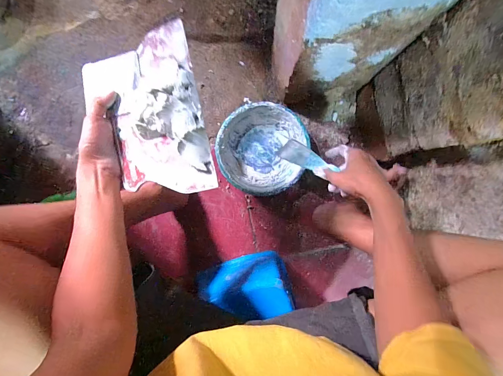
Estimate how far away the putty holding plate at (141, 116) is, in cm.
38.1
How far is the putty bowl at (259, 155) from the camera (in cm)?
64.8
